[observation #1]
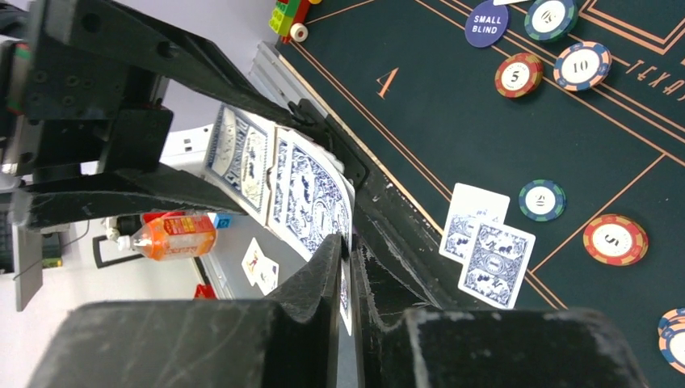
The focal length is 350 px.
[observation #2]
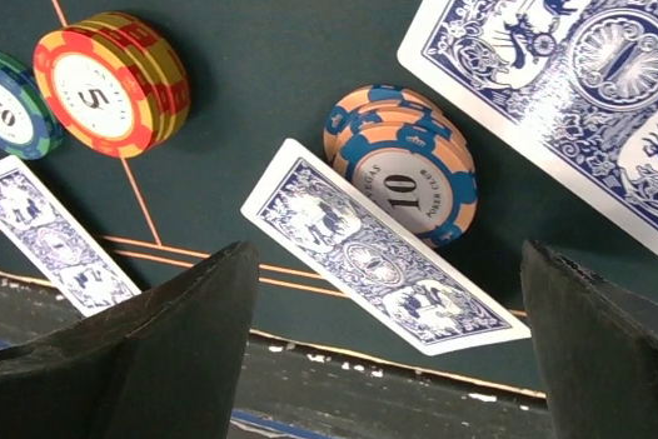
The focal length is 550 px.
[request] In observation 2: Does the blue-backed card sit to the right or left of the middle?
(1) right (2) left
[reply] 2
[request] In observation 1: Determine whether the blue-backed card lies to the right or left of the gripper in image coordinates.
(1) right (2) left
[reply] 1
